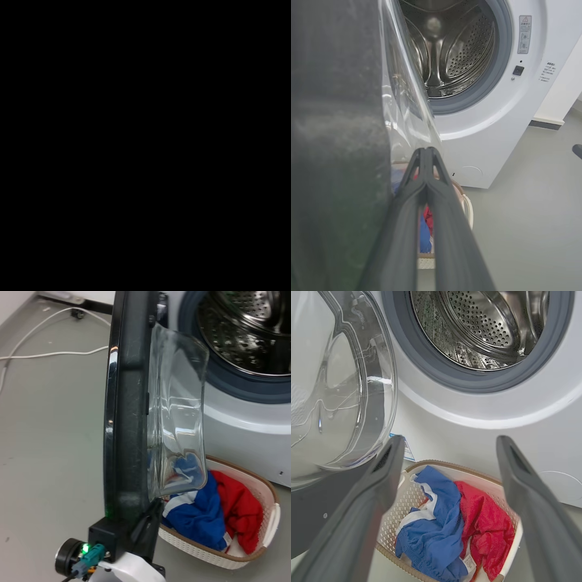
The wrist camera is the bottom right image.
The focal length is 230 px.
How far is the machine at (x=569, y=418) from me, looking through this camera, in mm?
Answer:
397 millimetres.
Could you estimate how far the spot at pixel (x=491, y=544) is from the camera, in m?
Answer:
0.456 metres.
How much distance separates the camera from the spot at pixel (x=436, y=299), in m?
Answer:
0.762 metres.
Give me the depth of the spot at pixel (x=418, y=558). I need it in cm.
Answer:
46.4 centimetres.
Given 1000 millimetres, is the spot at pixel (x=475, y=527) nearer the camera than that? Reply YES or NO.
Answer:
YES.
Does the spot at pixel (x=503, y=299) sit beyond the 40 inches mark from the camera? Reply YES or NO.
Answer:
NO.
